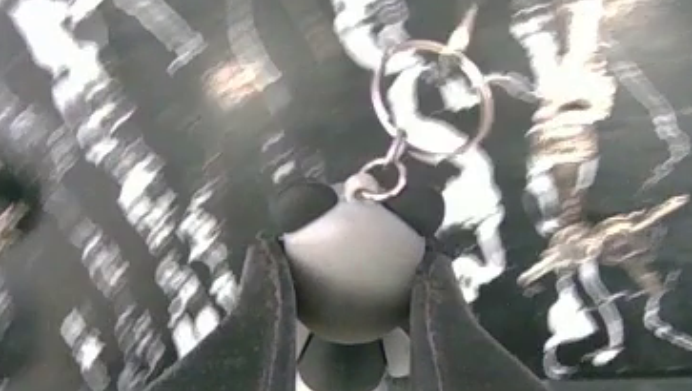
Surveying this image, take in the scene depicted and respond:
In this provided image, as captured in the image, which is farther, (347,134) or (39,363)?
(39,363)

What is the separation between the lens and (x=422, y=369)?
0.092 meters

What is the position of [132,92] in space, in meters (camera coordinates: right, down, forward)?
(-0.085, -0.041, 0.333)

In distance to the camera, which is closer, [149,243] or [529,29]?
[529,29]

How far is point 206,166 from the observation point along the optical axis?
1.107 ft

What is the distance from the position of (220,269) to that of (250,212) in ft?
0.119

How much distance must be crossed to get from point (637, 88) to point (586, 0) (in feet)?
0.109

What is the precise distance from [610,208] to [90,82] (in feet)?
0.687

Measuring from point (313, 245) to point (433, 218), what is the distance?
0.593 ft

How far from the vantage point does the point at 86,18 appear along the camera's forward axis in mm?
323

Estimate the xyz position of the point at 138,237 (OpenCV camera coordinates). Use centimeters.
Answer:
(-9.2, 1.8, 37.0)

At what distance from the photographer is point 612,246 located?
0.291 meters

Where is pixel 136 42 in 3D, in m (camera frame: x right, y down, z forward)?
(-0.081, -0.059, 0.321)

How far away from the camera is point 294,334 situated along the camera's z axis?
0.334 feet

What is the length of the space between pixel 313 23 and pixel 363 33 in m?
0.019

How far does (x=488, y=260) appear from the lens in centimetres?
31.2

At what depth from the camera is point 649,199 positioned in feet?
0.912

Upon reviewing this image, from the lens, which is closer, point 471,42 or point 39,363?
point 471,42

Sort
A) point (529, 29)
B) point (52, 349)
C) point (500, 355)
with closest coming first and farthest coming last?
point (500, 355)
point (529, 29)
point (52, 349)

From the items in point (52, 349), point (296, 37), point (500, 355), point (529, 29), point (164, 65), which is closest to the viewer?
point (500, 355)

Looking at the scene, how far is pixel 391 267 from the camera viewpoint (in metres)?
0.133

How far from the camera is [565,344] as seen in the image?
0.318 meters
